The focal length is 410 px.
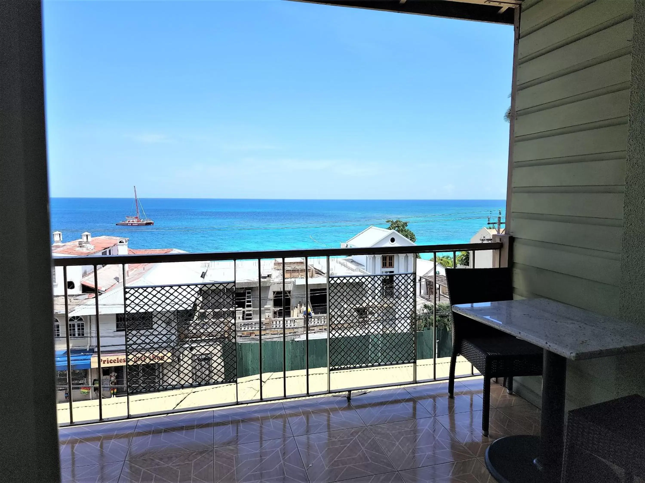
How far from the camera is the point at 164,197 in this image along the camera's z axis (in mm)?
32562

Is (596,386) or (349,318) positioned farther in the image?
(349,318)

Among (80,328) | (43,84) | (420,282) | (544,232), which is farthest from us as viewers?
(80,328)

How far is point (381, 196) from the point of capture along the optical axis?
34031mm

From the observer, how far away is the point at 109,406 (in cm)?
268

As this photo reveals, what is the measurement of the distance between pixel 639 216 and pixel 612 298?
17.2 inches

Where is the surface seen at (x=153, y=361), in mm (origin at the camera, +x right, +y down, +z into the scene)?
(-1008, 719, 2447)

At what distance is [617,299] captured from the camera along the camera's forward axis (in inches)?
80.5

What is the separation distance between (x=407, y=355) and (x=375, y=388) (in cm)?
33

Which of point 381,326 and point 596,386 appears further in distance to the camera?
point 381,326

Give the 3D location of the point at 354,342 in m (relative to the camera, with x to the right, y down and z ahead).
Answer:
(0.22, 0.69, 2.80)

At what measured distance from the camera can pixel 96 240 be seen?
91.5ft

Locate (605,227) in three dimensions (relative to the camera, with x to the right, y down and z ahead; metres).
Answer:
(1.46, -0.08, 2.12)

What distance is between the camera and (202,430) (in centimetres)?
236

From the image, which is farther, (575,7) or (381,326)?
(381,326)

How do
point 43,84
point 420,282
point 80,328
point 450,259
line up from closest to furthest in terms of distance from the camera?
point 43,84
point 420,282
point 80,328
point 450,259

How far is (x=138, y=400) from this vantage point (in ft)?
8.90

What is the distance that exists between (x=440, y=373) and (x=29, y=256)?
13.1ft

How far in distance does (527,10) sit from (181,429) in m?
3.39

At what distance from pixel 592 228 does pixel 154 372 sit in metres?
2.61

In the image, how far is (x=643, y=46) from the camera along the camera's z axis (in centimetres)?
188

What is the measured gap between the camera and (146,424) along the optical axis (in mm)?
2412

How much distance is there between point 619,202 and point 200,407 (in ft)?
8.62
